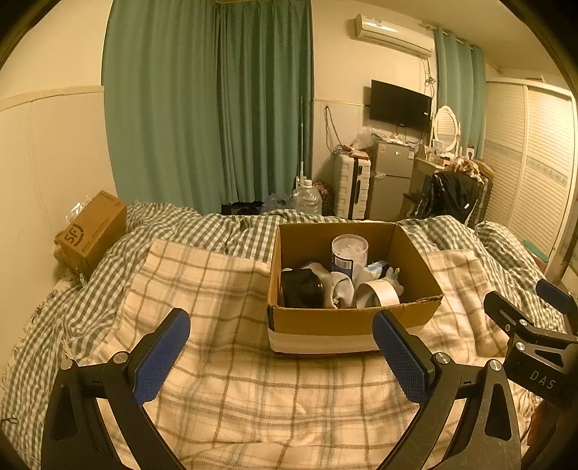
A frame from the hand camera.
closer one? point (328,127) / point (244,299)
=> Point (244,299)
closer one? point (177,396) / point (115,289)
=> Point (177,396)
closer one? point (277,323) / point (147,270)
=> Point (277,323)
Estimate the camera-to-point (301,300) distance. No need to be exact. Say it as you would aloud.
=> Twenty-nine centimetres
